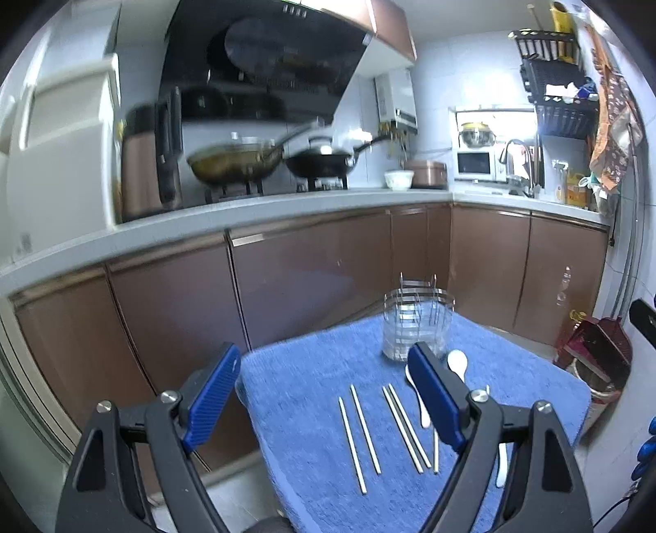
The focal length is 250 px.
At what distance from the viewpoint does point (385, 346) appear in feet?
1.674

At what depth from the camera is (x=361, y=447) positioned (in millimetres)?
306

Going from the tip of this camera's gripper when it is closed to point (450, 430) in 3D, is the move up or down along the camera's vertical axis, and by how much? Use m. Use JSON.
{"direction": "down", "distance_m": 0.018}

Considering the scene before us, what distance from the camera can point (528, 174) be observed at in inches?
43.75

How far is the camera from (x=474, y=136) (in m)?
1.325

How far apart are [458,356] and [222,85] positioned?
3.790ft

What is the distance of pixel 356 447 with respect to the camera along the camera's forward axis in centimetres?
30.7

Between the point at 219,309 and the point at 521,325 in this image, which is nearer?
the point at 219,309

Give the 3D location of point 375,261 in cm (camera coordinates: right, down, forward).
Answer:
(16.6, -4.6, 81.3)

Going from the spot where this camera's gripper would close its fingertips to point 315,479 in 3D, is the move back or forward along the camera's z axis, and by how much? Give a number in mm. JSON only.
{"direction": "forward", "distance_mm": 128}

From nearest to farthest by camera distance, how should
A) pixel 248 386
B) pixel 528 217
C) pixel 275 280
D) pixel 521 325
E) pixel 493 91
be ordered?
pixel 248 386, pixel 275 280, pixel 528 217, pixel 521 325, pixel 493 91

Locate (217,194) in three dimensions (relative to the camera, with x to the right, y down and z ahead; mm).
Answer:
(-347, -261, 731)

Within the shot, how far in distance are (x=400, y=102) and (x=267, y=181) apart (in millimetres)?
1146

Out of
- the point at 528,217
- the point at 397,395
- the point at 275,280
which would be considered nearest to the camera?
the point at 397,395

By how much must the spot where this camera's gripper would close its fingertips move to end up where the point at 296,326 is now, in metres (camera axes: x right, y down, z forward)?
(-0.074, 0.098, 0.516)

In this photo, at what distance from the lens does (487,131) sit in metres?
1.250

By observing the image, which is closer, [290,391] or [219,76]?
[290,391]

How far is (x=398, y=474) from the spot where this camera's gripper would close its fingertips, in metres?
0.282

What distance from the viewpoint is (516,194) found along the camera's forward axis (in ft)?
4.049

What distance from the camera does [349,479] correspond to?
10.05 inches

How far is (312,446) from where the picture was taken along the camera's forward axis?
0.314 m

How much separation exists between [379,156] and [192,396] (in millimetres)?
1774

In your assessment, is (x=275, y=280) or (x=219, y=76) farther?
(x=219, y=76)

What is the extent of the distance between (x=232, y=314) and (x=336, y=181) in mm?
759

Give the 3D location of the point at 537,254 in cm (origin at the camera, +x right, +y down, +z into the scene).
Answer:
(101.9, -10.3, 88.3)

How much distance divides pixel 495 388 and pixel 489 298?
0.963 metres

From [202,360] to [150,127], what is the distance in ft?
1.661
